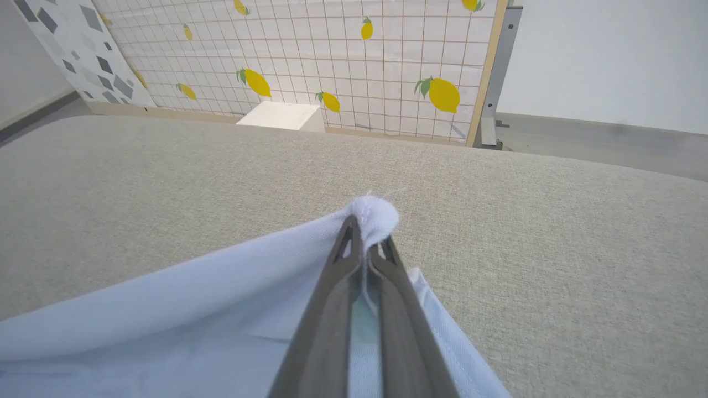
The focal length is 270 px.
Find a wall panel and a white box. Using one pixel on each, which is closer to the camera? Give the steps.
Wall panel: at (354, 61), depth ≈ 69.4 cm
White box: at (279, 116), depth ≈ 81.2 cm
Compare the depths: 69.4 < 81.2
Closer to the camera: wall panel
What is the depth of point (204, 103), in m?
0.99
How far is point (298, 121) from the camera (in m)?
0.78
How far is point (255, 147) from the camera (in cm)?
33.2
